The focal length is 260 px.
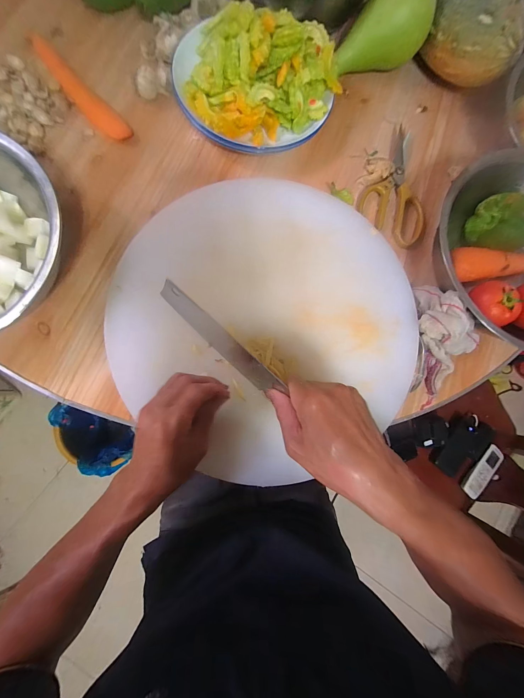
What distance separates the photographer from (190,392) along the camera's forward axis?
0.259m

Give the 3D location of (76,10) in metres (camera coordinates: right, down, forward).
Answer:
(-0.309, -0.564, 0.434)

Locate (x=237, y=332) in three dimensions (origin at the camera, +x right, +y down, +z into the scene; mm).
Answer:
(-33, -22, 345)

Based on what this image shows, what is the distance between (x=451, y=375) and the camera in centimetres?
40.3

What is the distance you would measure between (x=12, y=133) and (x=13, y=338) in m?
0.298

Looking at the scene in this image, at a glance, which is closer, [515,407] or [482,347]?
[482,347]

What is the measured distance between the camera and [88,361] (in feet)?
1.171

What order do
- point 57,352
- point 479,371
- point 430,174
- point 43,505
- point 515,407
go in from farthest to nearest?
point 515,407
point 43,505
point 430,174
point 479,371
point 57,352

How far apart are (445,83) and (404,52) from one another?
95 millimetres

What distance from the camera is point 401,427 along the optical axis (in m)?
0.695

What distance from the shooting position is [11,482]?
0.922 m

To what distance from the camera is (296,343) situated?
35.8 centimetres

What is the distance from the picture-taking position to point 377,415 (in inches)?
13.54

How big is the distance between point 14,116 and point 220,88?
302 millimetres

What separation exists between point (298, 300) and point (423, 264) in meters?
0.226

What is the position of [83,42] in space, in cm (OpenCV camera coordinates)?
(-28.9, -49.6, 42.1)

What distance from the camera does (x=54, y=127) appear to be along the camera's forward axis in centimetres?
38.9

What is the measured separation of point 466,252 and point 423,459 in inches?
21.49

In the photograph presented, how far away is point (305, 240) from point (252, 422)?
26.1cm

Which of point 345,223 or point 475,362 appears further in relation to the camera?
point 475,362

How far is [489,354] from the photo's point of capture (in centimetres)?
41.6

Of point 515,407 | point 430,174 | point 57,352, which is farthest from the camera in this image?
point 515,407
